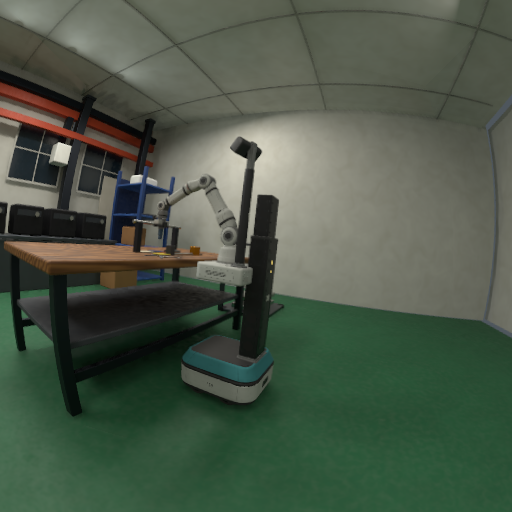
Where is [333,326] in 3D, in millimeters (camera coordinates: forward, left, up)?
(3105, -1018, -926)

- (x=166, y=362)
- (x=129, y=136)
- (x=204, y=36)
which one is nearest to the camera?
(x=166, y=362)

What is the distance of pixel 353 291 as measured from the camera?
456.9 centimetres

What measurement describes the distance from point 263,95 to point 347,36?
2372 millimetres

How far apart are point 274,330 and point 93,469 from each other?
7.725 ft

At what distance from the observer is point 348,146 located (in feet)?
14.99

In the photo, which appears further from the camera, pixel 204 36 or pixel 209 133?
pixel 209 133

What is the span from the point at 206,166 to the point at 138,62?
3.01 meters

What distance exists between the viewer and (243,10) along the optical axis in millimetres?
2218

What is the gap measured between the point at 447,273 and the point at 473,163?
239.7cm

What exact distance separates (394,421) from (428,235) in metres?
4.05

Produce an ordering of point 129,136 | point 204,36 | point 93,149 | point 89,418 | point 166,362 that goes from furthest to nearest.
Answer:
point 129,136, point 93,149, point 204,36, point 166,362, point 89,418

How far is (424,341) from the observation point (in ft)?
8.28

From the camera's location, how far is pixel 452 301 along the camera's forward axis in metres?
3.79

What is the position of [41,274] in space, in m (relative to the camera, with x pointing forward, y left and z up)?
(2.670, 3.074, -0.265)

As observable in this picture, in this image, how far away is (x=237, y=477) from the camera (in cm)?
74.2

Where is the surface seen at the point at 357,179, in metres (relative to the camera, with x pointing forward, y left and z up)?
(4.525, -2.003, 1.510)

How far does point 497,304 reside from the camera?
3.20 meters

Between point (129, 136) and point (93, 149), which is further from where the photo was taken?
point (129, 136)

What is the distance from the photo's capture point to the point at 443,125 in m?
3.75

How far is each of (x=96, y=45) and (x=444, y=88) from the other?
6.07 metres

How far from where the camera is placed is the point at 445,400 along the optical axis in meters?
1.23

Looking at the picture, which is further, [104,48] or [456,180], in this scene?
[456,180]
